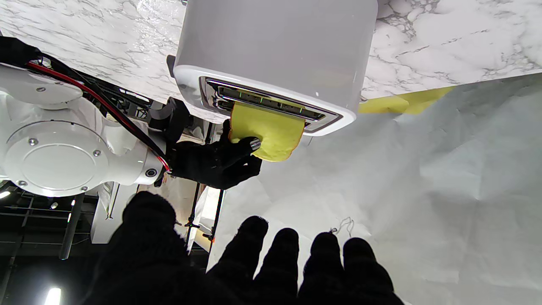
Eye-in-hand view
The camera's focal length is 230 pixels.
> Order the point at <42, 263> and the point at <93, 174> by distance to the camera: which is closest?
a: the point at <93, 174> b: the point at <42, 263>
a
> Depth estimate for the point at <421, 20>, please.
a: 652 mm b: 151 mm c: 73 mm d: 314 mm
d
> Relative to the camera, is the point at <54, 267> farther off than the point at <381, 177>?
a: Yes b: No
a
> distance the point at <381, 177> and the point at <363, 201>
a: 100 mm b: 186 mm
a
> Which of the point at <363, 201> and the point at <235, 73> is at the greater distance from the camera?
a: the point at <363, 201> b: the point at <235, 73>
a
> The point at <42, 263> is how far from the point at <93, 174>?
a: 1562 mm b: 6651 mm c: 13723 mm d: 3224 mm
b
